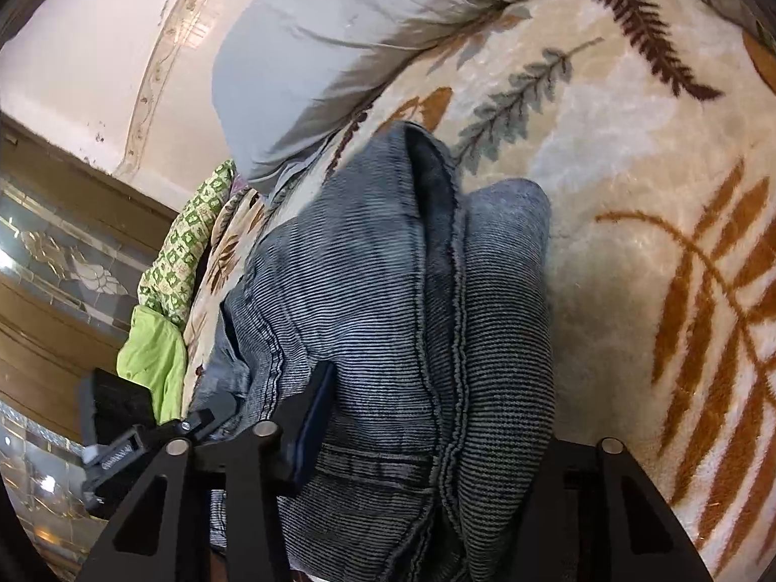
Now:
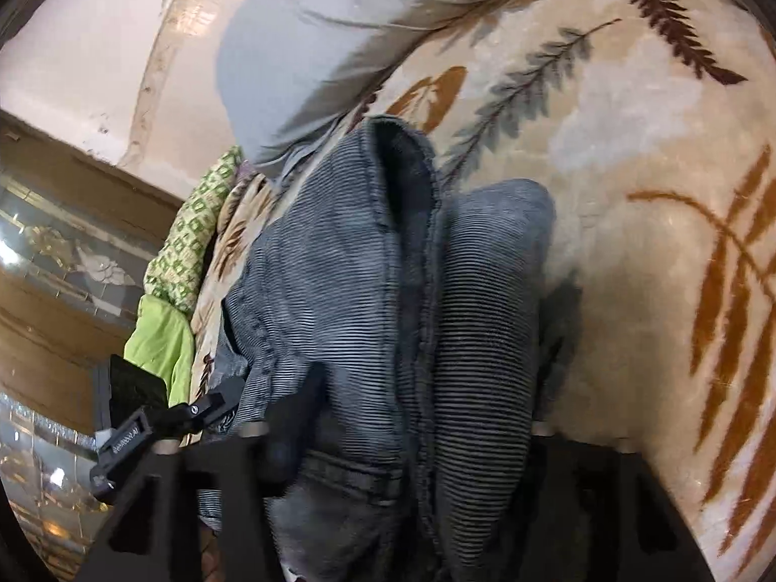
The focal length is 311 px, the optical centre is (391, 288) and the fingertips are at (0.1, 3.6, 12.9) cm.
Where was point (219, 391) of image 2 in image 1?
[208, 407]
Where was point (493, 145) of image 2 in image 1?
[474, 167]
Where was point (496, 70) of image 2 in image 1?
[481, 91]
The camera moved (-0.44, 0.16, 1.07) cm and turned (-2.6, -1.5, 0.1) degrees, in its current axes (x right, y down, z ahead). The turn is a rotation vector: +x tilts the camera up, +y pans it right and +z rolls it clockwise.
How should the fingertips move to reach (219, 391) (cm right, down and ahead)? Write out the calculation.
Match in image 1: (208, 407)
Lens distortion: too large to triangulate
Estimated depth ~ 16.7 cm
Right of the camera ~ -10.9 cm
Down from the camera ~ 6.5 cm
From the fingertips = (right, down, depth) - fingertips = (-10.9, 6.5, 16.7) - (0.1, 3.6, 12.9) = (-11.0, 2.9, 3.8) cm
Between the fingers? no
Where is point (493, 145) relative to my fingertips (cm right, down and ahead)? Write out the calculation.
Match in image 1: (474, 167)
Lens distortion: too large to triangulate
Estimated depth ~ 16.9 cm
Right of the camera ~ 6.3 cm
Down from the camera ~ -8.8 cm
From the fingertips = (right, down, depth) - fingertips = (6.3, -8.8, 16.9) - (0.1, 3.6, 12.9) = (6.2, -12.4, 4.0) cm
Between the fingers? no
